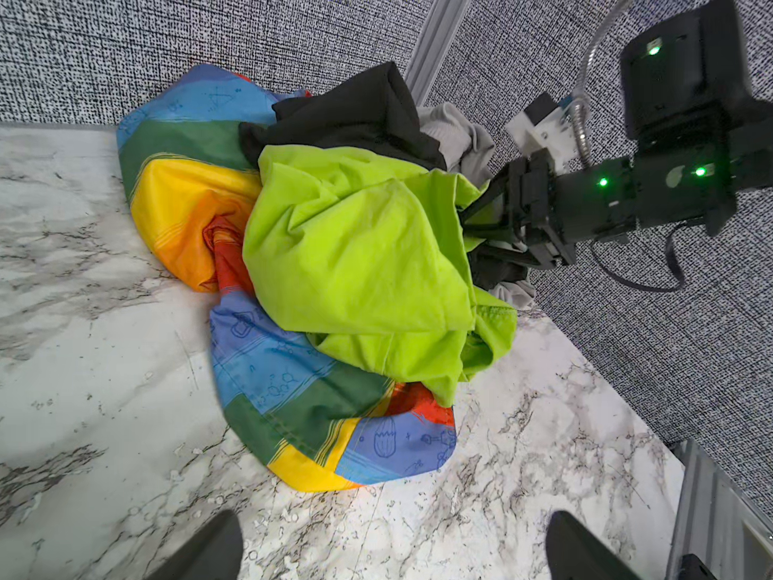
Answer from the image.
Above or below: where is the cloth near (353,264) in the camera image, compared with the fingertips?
above
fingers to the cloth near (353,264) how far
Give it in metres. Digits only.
0.178
